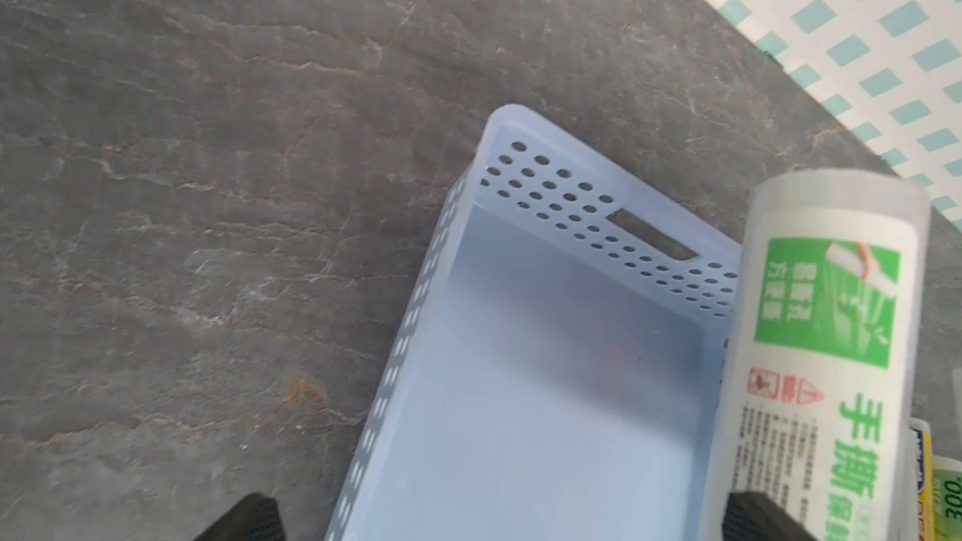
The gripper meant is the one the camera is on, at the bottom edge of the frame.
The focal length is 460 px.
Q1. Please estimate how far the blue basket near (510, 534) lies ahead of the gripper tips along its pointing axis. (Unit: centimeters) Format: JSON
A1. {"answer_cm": 11.0}

